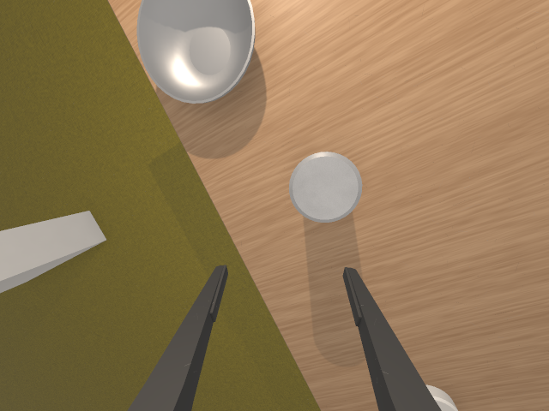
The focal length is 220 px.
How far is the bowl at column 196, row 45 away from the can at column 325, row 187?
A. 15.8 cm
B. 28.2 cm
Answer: B
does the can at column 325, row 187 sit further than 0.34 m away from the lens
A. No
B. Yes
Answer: A
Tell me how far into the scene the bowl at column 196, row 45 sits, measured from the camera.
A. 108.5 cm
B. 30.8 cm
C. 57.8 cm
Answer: B
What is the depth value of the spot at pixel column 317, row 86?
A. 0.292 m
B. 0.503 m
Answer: A
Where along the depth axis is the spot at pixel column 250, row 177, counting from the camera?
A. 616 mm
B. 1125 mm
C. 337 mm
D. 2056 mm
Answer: C
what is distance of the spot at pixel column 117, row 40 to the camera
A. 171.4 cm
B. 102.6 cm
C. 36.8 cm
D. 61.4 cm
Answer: B
